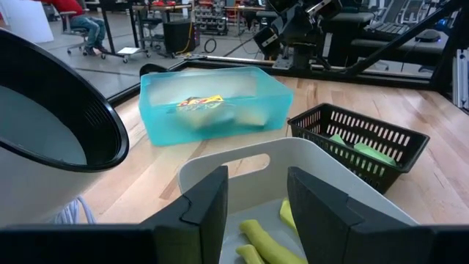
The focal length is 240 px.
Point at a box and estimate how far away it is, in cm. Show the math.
Location: (251, 111)
Edge pixels: (140, 110), (292, 99)
Apparent size = √((292 - 140)² + (110 - 99)²) = 152 px
True size ≈ 26.9 cm
Depth = focal length × true size / apparent size = 240 × 26.9 / 152 = 42.5 cm
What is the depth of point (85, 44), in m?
3.662
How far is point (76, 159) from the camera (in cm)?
19.2
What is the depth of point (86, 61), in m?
3.454
